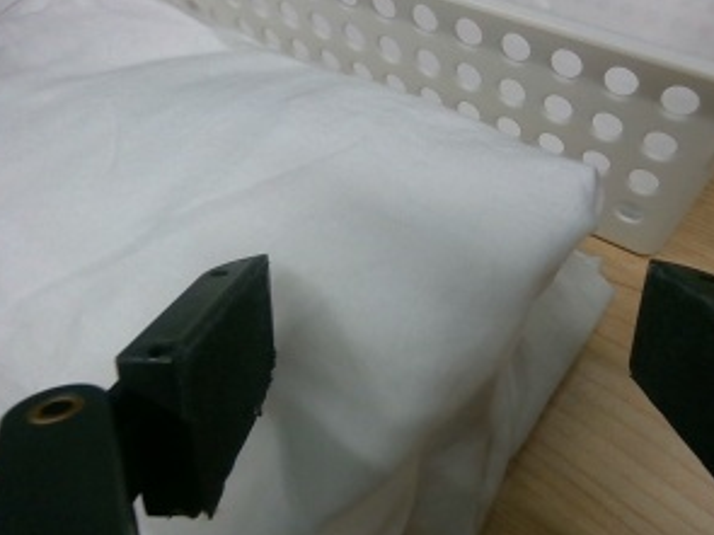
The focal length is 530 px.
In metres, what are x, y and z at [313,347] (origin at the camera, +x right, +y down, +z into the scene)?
(-0.008, 0.015, 0.101)

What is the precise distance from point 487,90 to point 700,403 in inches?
4.46

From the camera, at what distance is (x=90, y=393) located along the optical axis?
0.066 metres

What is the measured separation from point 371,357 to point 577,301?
4.10 inches

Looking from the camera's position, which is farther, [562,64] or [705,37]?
[705,37]

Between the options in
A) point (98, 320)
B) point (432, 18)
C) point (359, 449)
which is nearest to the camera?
point (359, 449)

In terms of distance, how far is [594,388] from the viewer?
158mm

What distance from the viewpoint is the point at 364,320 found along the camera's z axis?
98 mm

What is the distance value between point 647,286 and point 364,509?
0.067 meters

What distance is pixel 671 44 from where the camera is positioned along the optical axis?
9.04 inches

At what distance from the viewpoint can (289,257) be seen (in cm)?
11.3

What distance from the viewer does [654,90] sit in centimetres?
12.5

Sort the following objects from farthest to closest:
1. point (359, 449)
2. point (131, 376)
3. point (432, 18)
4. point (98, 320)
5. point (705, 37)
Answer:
point (705, 37), point (432, 18), point (98, 320), point (359, 449), point (131, 376)

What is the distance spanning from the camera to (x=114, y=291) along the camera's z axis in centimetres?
12.6

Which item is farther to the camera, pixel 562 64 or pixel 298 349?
pixel 562 64

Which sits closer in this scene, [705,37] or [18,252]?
[18,252]

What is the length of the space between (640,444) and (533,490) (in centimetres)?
3.5

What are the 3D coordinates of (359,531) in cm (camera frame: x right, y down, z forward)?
(0.1, 5.1, 10.2)

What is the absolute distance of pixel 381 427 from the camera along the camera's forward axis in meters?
0.094

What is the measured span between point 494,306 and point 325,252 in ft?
0.120

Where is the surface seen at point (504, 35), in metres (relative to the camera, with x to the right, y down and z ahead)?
(0.040, -0.064, 0.141)

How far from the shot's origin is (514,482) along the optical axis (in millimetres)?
148

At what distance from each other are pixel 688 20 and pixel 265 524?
0.277m
